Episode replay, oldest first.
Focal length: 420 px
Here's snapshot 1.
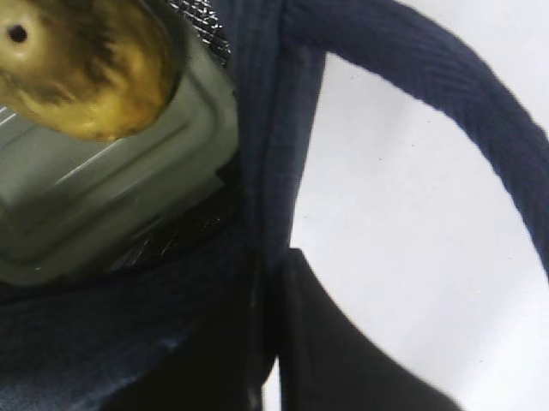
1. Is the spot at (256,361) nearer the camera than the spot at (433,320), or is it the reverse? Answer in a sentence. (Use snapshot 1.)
Of the spot at (256,361) and the spot at (433,320), the camera is closer to the spot at (256,361).
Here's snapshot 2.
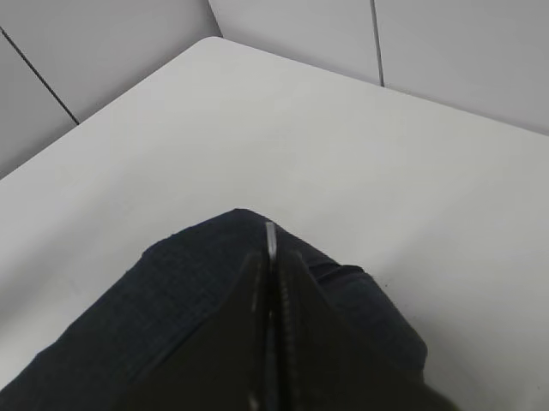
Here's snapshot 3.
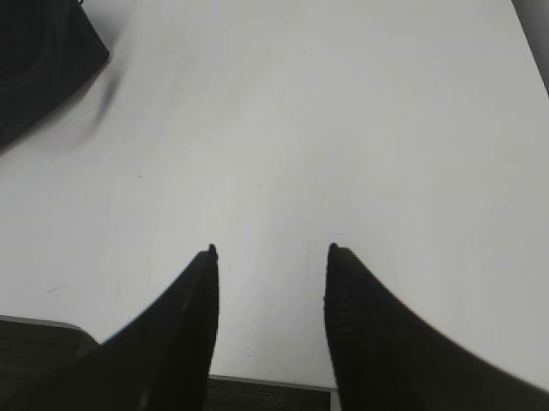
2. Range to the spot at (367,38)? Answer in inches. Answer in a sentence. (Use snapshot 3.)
Relative to the camera, the spot at (367,38) sits at a depth of 20.4 inches.
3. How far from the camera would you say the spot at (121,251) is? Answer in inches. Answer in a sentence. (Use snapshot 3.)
The estimated depth of the spot at (121,251) from the camera is 13.7 inches.
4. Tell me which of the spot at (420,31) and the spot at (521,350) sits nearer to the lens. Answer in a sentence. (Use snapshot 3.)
Comparing the spot at (420,31) and the spot at (521,350), the smaller distance from the camera belongs to the spot at (521,350).
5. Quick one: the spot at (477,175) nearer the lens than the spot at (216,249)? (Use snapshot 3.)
No.
